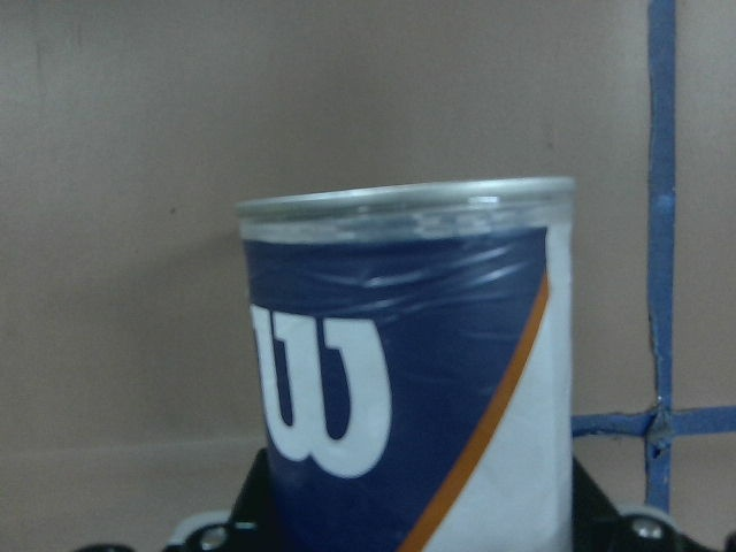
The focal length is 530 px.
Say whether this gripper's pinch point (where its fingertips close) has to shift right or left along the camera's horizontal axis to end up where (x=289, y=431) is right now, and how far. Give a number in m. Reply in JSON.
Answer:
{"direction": "left", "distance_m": 0.027}

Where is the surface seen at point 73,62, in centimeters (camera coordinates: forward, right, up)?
(15.4, -8.8, 6.1)

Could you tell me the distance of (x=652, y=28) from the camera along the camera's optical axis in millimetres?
178

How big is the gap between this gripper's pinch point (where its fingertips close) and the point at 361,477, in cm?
6.9

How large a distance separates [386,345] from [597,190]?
0.119m

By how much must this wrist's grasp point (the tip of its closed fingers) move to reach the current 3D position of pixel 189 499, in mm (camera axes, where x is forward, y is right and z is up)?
(9, -70, -12)

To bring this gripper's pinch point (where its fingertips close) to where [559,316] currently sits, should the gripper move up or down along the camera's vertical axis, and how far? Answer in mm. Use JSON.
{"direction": "up", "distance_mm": 50}

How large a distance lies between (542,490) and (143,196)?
0.439ft

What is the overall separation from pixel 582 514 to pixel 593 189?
106 millimetres

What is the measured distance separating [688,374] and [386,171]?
130 millimetres

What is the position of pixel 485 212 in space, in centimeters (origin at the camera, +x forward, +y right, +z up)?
(11.8, 2.5, 1.3)

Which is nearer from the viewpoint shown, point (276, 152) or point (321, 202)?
point (321, 202)

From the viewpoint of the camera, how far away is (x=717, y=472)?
7.64 inches

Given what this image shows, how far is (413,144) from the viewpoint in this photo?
17.0 centimetres

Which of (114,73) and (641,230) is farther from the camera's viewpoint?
(641,230)

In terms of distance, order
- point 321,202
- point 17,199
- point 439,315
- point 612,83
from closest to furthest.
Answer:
point 439,315 → point 321,202 → point 17,199 → point 612,83

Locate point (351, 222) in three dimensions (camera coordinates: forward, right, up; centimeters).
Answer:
(10.6, -0.5, 1.0)

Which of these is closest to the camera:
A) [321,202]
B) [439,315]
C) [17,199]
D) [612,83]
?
[439,315]

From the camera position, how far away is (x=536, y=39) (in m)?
0.173

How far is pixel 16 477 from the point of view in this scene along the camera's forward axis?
6.33 inches

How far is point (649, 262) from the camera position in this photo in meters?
0.184

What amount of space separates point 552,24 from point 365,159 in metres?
0.076

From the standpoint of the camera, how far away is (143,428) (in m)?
0.165

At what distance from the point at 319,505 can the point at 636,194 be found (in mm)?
146

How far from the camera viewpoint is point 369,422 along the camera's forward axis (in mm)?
94

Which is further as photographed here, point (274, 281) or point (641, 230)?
point (641, 230)

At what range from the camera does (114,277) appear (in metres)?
0.160
